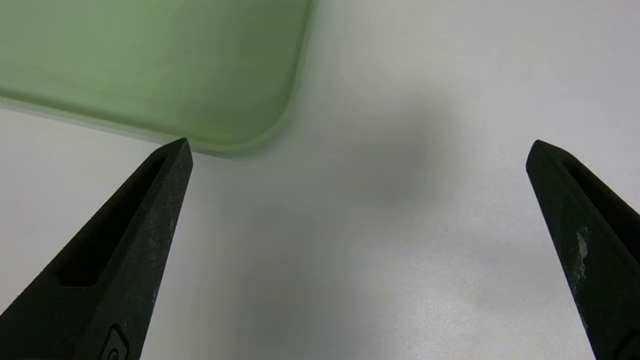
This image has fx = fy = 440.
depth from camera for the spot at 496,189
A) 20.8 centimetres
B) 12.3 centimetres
A
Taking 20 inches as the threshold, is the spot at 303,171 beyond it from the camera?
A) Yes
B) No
B
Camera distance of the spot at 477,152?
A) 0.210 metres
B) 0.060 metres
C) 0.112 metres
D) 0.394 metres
A
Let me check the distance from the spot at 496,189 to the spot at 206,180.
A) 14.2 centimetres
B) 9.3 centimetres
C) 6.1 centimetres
A
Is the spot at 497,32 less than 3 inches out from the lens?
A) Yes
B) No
B
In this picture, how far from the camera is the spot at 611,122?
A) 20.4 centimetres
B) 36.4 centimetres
A
